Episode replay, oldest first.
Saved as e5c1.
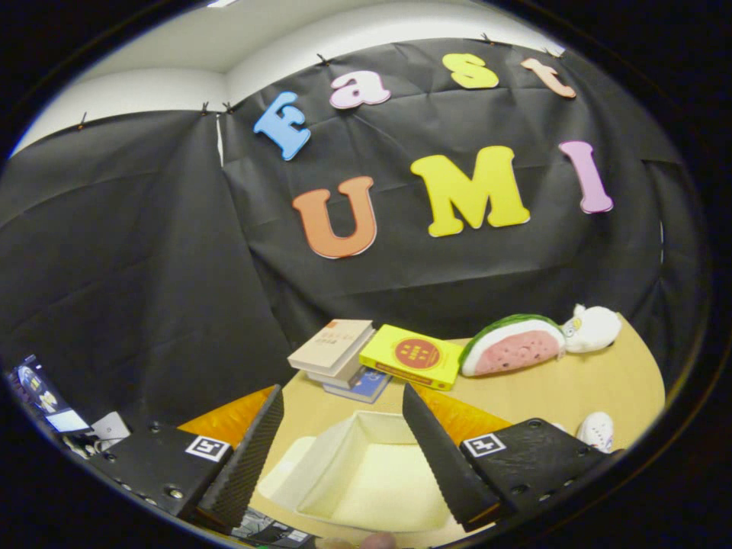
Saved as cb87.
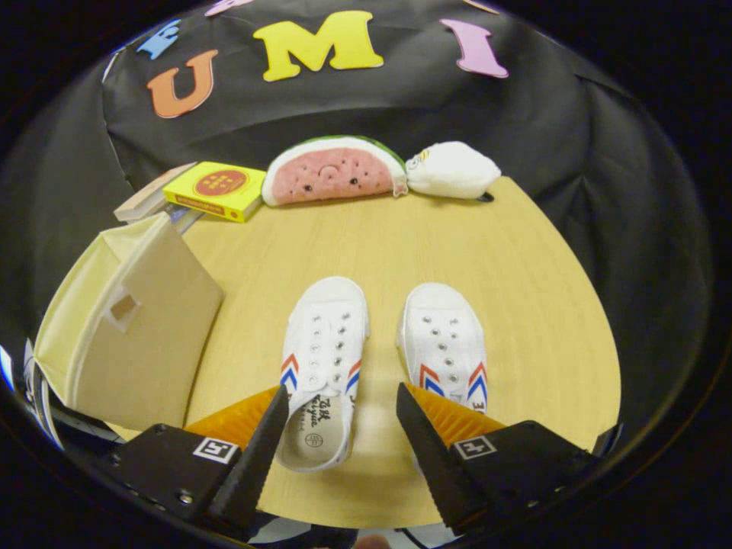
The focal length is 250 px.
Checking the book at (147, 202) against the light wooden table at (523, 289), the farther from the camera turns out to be the book.
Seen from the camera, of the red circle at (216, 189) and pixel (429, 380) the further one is the red circle at (216, 189).
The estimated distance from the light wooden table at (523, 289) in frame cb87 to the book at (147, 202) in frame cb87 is 32.3 in.
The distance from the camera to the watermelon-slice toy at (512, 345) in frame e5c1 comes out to 20.2 in.
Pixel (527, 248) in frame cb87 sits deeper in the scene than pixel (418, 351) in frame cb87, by 6.1 in.
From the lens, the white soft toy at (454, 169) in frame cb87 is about 16.0 in away.
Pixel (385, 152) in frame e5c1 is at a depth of 30.9 in.
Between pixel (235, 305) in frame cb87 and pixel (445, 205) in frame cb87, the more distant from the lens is pixel (445, 205) in frame cb87.
